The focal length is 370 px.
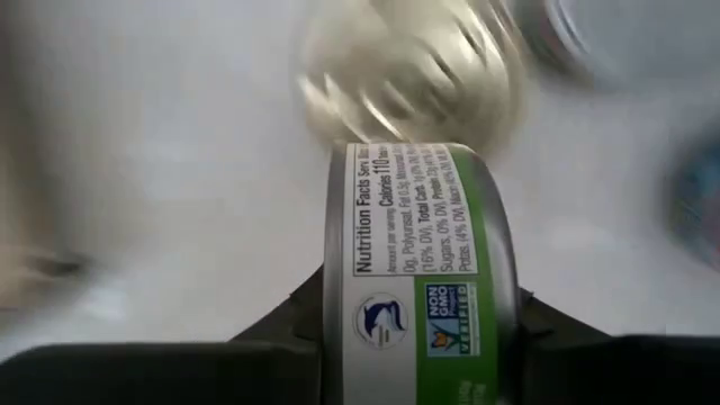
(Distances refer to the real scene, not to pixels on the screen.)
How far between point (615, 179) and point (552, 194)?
0.03m

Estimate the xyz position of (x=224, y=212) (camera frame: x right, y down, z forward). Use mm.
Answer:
(-84, 5, 220)

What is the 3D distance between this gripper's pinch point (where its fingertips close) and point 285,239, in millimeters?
123

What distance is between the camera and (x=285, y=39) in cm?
19.6

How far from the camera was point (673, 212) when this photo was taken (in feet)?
0.60

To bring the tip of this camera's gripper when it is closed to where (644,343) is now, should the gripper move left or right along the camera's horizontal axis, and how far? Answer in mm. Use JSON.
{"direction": "right", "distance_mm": 18}

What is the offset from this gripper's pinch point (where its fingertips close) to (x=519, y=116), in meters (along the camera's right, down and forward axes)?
(0.069, -0.063, 0.077)

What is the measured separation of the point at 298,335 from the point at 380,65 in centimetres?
16.2

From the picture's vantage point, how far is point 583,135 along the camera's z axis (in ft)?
0.60

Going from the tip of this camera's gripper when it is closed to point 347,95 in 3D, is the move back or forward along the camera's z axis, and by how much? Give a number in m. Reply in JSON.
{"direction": "forward", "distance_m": 0.087}

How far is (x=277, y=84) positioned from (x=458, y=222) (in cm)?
15.9

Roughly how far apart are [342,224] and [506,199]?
146 mm

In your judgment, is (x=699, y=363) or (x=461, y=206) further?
(x=461, y=206)

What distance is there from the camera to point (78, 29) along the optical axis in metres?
0.21

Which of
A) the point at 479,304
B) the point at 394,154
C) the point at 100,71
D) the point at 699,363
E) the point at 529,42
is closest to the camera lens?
the point at 699,363

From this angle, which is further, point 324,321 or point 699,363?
point 324,321

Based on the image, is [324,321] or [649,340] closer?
[649,340]

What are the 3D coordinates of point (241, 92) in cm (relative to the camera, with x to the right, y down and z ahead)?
(-6.9, -6.2, 20.4)

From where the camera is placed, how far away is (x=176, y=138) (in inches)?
8.48

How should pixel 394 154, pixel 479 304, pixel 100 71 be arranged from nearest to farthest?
pixel 479 304 → pixel 394 154 → pixel 100 71

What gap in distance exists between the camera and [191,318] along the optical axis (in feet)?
0.78

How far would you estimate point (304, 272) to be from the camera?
0.22 meters

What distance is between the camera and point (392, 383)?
0.06 m

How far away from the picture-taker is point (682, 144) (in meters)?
0.18

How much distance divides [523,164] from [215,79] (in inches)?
6.90

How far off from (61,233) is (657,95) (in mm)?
352

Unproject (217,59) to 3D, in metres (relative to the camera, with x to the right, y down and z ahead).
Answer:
(-0.082, -0.081, 0.203)
